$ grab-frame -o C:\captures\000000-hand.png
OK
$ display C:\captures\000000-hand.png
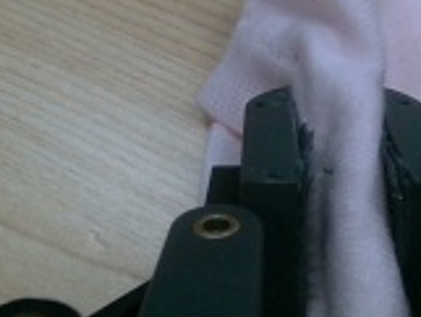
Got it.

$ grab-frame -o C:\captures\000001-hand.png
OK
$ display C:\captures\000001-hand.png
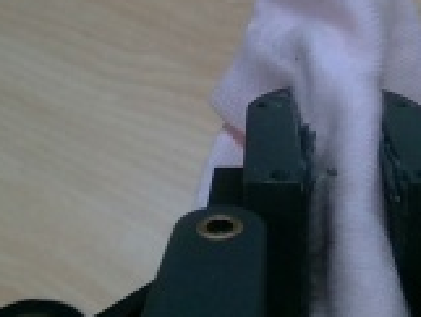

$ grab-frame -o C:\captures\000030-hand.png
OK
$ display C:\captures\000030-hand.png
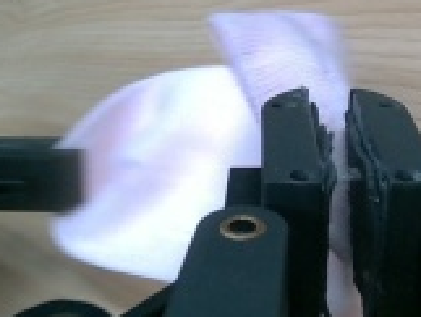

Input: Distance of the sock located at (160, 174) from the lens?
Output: 20.5 cm
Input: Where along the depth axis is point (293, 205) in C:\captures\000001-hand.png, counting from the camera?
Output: 7.7 cm
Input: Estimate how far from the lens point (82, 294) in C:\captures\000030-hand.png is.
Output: 24.3 cm
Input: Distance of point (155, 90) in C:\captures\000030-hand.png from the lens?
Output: 21.5 cm
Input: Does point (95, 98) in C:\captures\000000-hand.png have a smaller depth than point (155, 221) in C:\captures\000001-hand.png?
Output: yes
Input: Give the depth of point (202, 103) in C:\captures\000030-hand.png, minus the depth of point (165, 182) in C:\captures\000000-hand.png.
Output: 8.5 cm
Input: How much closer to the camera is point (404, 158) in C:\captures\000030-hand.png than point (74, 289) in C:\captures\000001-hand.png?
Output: 13.8 cm
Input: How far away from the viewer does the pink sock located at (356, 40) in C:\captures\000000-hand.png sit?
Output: 9.2 cm
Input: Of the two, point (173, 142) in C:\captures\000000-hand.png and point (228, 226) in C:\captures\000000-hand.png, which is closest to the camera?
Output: point (228, 226) in C:\captures\000000-hand.png
